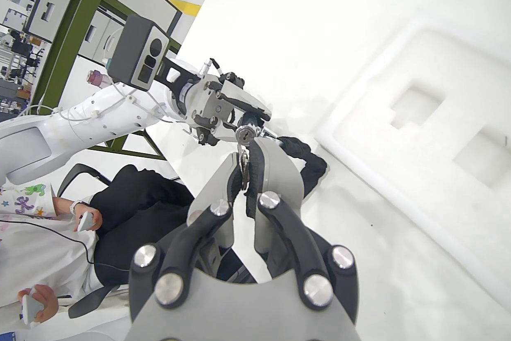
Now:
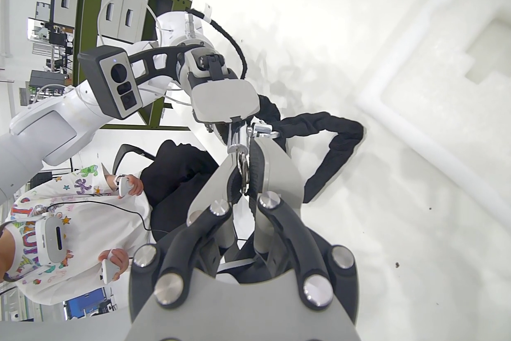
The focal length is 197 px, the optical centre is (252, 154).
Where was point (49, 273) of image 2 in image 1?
out of view
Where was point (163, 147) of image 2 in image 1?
[122, 171]
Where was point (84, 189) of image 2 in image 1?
[25, 208]
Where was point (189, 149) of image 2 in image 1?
[152, 176]
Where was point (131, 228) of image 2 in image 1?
[70, 259]
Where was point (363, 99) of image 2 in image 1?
[321, 135]
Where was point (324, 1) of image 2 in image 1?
[294, 62]
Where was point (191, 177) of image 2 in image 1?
[151, 205]
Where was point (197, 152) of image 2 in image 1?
[161, 179]
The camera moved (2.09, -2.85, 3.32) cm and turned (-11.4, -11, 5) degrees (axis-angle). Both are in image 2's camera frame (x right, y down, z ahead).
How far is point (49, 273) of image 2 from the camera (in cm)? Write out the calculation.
Match in image 1: out of view, so can't triangulate
Depth ≈ 55.5 cm
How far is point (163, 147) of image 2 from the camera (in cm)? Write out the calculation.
Match in image 1: (122, 171)
Lens distortion: small
Corrected for the turn = (122, 171) rotated by (11.4, 11, -5) degrees = (171, 141)
Shift in x = 171 - 163 = 8 px, too small to triangulate
Depth ≈ 88.0 cm
